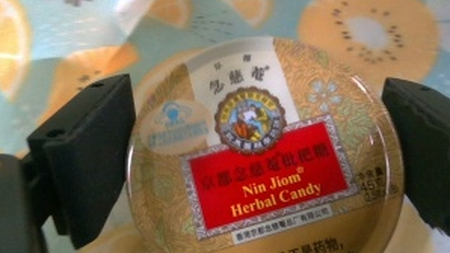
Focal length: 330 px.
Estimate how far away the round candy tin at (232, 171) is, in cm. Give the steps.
Actual span ~ 6.1 cm
Endpoints: (129, 171), (402, 171)
Span in pixels = 402 - 129 = 273 px
Distance = focal length * actual span / span in pixels = 330 * 6.1 / 273 = 7.4 cm
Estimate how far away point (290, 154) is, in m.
0.073
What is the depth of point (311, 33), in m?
0.121
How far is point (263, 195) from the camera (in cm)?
7.2
